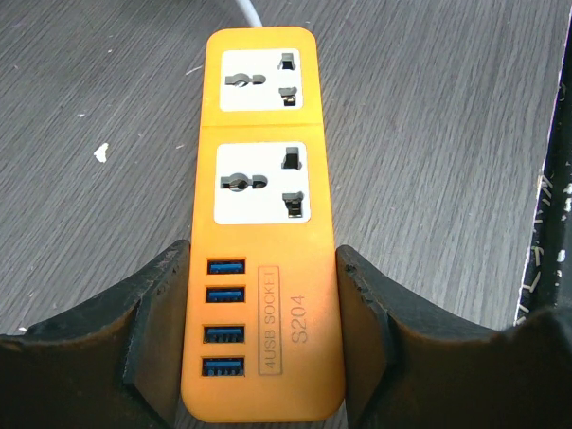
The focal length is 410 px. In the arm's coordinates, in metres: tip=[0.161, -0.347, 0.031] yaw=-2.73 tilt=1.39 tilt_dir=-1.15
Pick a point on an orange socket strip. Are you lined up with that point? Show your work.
Orange socket strip: pixel (261, 164)
Going straight down, the gripper lands at: (262, 253)
Error right in the picture ≈ 0.001 m
Error up in the picture ≈ 0.029 m
Picture right, in the arm's axes = (cos(yaw), sin(yaw)) = (cos(-2.73), sin(-2.73)) = (-0.916, -0.400)
Picture up, in the arm's axes = (-sin(yaw), cos(yaw)) = (0.400, -0.916)
Move = error right · picture right + error up · picture up = 0.001 · (-0.916, -0.400) + 0.029 · (0.400, -0.916) = (0.011, -0.027) m
Goal = tip + move = (0.161, -0.347) + (0.011, -0.027) = (0.172, -0.374) m
Distance to move = √(0.011² + (-0.027)²) = 0.029 m
Lined up (within 0.02 m)? 0.029 ≥ 0.02, so no
